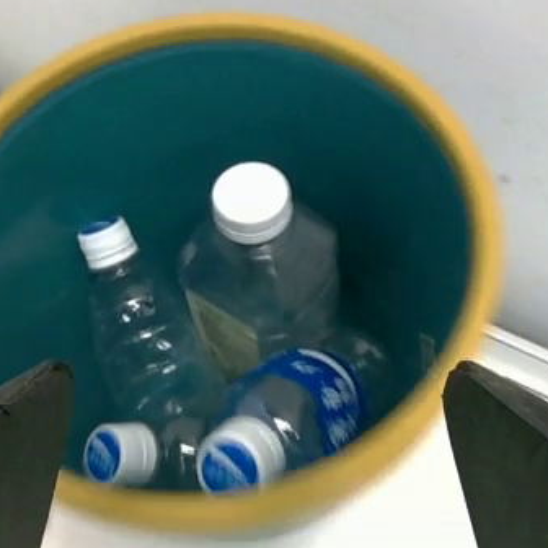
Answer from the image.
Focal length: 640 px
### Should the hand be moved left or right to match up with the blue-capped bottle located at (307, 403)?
Right.

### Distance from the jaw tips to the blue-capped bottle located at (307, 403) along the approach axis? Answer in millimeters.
About 69 millimetres.

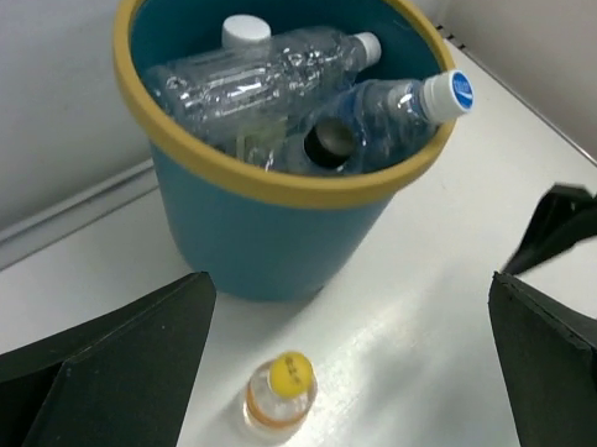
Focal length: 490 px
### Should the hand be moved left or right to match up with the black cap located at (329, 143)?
Left.

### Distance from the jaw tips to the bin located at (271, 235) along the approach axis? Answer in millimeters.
About 138 millimetres.

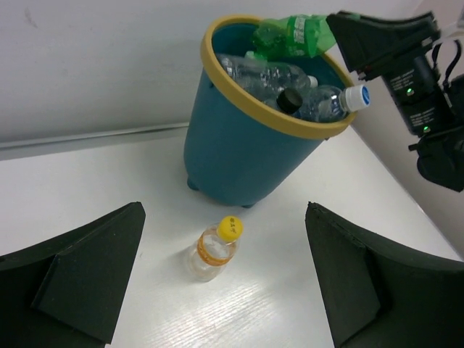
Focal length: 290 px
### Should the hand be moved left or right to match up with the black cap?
Right.

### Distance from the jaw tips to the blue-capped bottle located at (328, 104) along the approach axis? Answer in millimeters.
About 228 millimetres.

